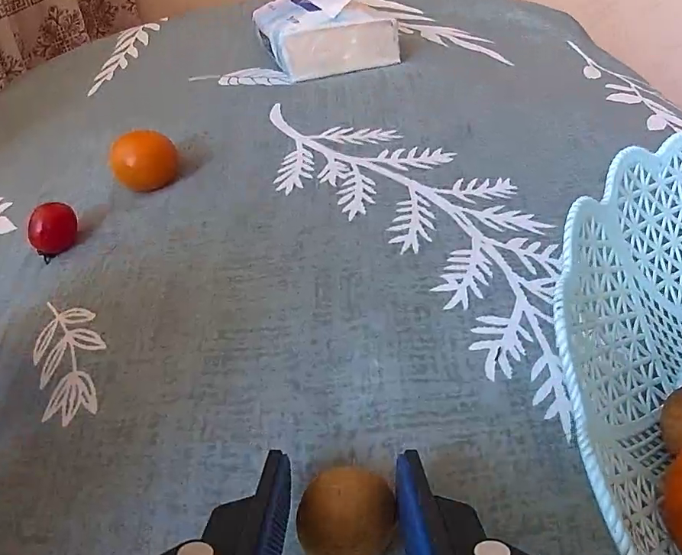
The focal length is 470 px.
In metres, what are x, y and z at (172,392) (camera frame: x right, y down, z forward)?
(-0.060, 0.040, 0.156)

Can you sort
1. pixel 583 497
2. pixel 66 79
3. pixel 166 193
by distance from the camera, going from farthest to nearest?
pixel 66 79 → pixel 166 193 → pixel 583 497

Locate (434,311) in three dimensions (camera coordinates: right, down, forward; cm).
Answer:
(3.5, 1.2, 17.1)

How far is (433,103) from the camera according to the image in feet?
0.972

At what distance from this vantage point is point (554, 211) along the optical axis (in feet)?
0.687

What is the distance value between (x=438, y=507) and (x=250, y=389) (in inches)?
3.35

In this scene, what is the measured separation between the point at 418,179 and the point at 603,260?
11.7cm

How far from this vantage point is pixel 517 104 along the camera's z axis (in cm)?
29.2

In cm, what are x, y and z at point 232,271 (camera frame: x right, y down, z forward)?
(-4.6, -0.3, 19.8)

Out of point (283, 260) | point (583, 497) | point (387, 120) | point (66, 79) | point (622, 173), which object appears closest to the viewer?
point (583, 497)

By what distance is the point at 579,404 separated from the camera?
0.094m

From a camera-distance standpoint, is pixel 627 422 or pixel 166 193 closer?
pixel 627 422

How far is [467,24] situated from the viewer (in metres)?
0.426

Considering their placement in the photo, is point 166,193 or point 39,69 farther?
point 39,69

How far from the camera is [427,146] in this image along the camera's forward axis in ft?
0.842

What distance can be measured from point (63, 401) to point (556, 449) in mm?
180

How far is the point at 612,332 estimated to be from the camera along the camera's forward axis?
0.423 feet

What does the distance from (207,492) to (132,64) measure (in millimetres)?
477

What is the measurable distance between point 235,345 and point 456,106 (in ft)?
0.715

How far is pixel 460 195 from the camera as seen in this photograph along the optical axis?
22.3 centimetres

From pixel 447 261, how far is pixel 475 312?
1.16 inches

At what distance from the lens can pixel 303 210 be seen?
0.223 meters

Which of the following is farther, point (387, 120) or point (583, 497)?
point (387, 120)
